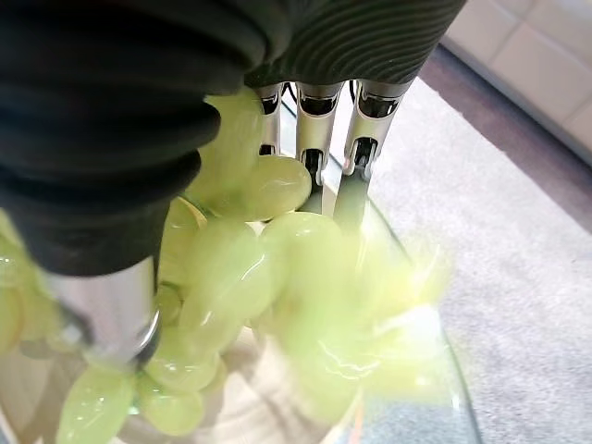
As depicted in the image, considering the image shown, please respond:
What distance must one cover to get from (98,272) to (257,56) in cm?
5.7

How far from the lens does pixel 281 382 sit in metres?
0.188

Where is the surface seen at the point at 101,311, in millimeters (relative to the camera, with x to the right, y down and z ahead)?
(-44, 18, 72)

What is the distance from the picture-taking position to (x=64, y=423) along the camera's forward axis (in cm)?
10.5

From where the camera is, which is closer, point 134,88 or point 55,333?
point 134,88

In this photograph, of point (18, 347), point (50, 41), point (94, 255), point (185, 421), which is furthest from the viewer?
point (18, 347)

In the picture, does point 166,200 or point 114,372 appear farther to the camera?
point 114,372

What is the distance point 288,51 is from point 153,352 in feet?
0.339

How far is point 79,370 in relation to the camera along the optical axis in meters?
0.142

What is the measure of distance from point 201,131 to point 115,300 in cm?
4.6

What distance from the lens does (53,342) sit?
0.142 m

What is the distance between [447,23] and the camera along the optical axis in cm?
8.1

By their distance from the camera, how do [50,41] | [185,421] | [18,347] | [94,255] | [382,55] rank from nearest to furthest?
[50,41] < [94,255] < [382,55] < [185,421] < [18,347]

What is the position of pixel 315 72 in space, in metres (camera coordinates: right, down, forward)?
(0.011, -0.051, 0.092)

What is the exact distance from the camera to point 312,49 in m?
0.081

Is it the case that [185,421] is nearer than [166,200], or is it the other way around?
[166,200]

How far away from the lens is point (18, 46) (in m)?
0.037

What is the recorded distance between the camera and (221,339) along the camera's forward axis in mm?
104

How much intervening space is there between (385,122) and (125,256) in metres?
0.122

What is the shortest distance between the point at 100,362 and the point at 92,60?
8.2 centimetres

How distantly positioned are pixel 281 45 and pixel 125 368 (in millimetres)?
103

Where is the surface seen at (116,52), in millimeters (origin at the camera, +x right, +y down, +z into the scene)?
(-23, -26, 41)

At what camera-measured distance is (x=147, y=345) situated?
0.095 meters
